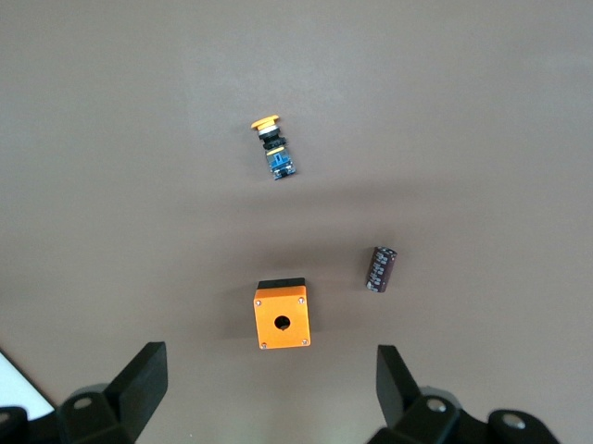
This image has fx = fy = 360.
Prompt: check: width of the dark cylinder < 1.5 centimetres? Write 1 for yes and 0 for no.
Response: 0

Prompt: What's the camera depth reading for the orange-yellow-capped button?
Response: ~46.1 centimetres.

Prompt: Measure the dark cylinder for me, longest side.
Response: ~7.0 centimetres.

